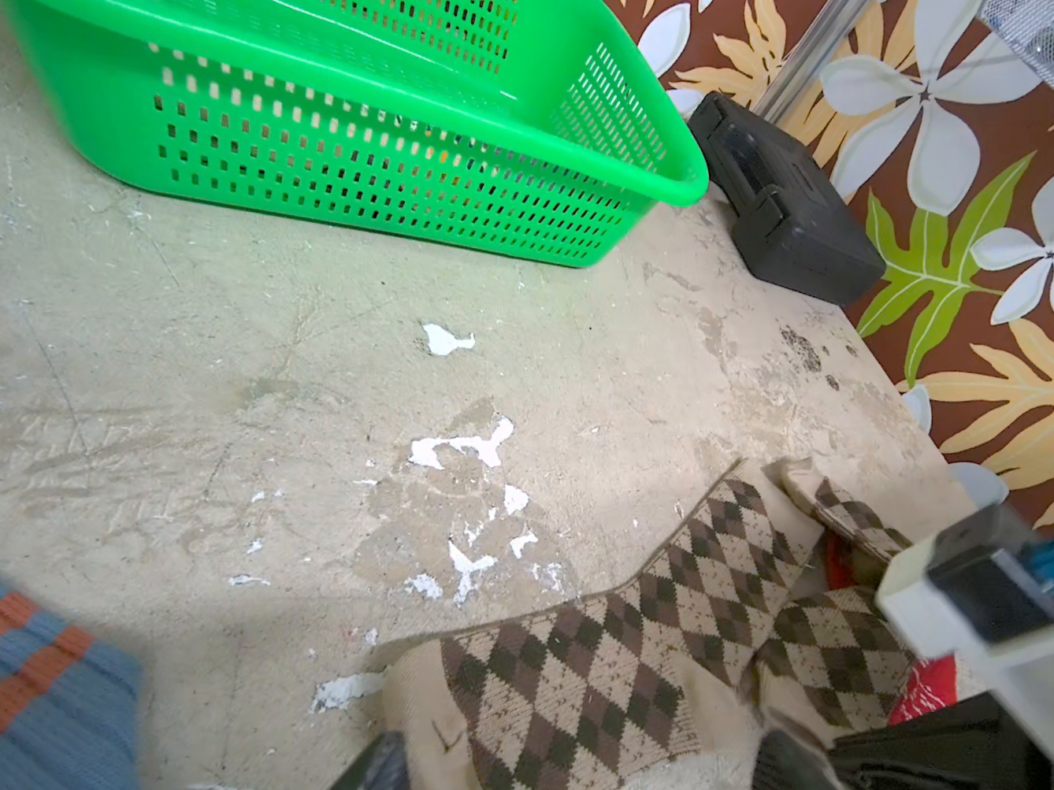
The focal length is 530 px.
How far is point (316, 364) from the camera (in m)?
0.250
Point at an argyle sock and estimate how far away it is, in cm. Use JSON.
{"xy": [534, 706], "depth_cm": 21.9}
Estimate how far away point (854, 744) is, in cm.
24.8
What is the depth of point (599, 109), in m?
0.432
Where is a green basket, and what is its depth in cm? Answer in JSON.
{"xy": [465, 123], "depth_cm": 24.0}
